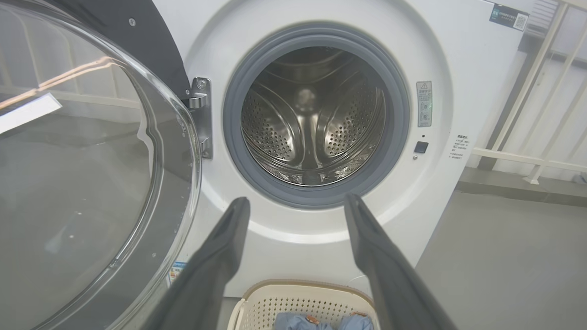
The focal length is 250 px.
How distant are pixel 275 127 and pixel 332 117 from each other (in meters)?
0.106

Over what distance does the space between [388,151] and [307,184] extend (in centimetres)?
17.2

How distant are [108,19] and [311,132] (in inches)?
12.79

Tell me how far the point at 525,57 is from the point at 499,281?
3.774 feet

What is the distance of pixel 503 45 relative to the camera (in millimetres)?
376

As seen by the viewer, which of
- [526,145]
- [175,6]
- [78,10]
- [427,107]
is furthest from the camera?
[526,145]

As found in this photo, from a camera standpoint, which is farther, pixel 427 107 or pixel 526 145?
pixel 526 145

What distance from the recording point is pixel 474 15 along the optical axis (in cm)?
36.0

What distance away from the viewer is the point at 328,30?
0.386 meters

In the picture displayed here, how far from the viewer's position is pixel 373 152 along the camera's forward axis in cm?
47.5

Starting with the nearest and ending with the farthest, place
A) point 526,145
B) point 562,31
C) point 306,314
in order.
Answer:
point 306,314
point 562,31
point 526,145

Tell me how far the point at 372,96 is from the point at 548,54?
4.738 feet

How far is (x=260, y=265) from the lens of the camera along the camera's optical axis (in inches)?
21.94

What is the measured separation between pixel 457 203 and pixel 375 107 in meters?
1.112

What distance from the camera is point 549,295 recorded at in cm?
74.6

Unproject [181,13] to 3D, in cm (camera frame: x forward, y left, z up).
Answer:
(35.6, 15.5, 21.1)

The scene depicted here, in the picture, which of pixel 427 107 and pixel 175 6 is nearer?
pixel 175 6

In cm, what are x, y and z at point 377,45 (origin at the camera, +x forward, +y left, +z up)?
(39.5, -13.4, 19.0)

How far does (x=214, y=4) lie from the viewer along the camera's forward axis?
35.4 centimetres

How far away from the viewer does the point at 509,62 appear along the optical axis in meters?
0.387

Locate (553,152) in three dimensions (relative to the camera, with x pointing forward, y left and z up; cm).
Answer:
(132.3, -150.1, 7.6)

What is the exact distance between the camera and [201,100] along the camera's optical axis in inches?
15.84

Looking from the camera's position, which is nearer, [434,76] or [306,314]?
[434,76]
